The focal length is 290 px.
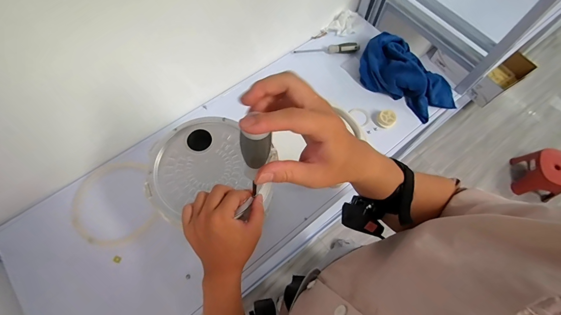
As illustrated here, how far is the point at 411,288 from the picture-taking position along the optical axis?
0.852 feet

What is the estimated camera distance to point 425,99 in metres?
0.75

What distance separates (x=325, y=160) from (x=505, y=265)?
0.17 meters

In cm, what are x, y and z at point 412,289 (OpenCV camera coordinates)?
(11.9, 12.0, 25.9)

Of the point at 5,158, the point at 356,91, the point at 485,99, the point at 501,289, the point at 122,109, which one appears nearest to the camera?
the point at 501,289

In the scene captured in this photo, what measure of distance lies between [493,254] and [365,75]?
0.61 metres

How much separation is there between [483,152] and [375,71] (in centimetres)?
148.2

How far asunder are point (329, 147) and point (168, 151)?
314 mm

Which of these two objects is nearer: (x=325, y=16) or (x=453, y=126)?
(x=325, y=16)

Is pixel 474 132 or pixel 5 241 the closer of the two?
pixel 5 241

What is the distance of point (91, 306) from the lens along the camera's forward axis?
0.68 meters

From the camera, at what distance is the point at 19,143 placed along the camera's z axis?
580 millimetres

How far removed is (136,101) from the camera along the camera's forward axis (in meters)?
0.73

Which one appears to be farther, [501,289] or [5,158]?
[5,158]

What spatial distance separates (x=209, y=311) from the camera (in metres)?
0.38

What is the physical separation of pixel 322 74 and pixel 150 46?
0.47 meters

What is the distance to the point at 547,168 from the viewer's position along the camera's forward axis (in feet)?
5.18

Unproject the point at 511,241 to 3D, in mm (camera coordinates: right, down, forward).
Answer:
(203, 74, 251)

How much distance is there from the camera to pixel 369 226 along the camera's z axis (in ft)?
1.25

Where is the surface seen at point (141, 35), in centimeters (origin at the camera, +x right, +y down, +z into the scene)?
(-35.1, -30.7, 71.9)

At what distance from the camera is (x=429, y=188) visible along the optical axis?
0.39 meters

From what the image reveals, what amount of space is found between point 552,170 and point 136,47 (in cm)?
206.5

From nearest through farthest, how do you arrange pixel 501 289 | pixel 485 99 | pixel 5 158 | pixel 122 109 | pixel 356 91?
pixel 501 289 → pixel 5 158 → pixel 122 109 → pixel 356 91 → pixel 485 99
